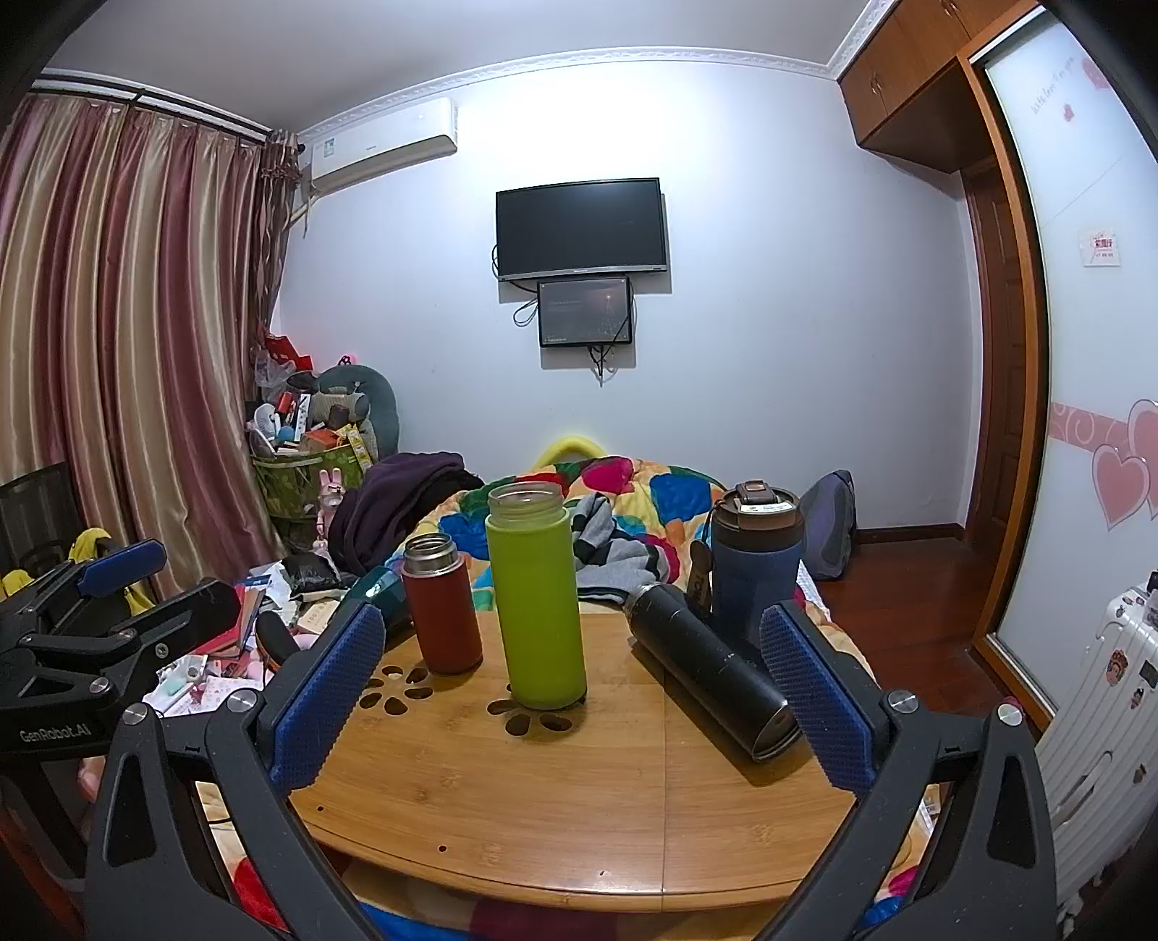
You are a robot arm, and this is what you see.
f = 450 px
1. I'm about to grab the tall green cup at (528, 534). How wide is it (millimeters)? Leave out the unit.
61
